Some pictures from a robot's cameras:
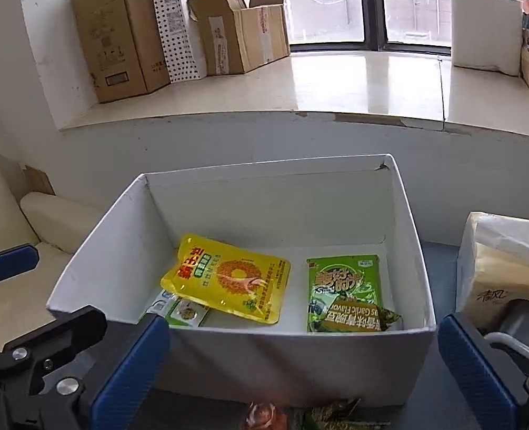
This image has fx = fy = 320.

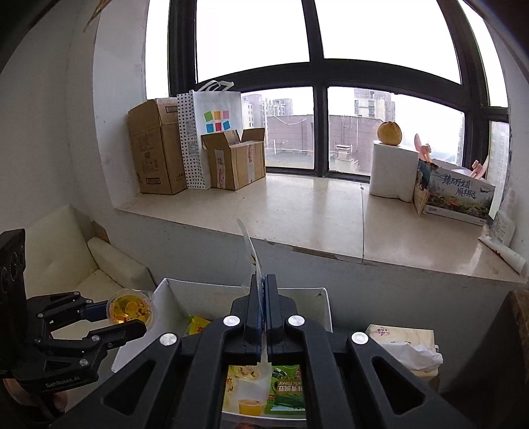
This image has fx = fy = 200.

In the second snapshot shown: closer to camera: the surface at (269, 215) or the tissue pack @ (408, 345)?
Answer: The tissue pack @ (408, 345).
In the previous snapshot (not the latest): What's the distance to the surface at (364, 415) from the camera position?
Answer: 21.7 cm.
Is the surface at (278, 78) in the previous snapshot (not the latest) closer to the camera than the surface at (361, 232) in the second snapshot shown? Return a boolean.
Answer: False
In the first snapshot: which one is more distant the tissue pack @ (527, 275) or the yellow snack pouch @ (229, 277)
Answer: The yellow snack pouch.
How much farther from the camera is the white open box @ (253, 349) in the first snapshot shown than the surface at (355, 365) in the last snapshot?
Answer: 12.8 cm.
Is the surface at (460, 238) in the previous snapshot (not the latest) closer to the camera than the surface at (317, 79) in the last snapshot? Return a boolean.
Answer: True
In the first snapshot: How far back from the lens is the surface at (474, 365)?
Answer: 7.2 cm.
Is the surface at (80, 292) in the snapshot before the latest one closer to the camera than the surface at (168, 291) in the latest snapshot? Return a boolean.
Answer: True
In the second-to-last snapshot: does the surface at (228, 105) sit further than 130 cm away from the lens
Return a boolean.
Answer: False
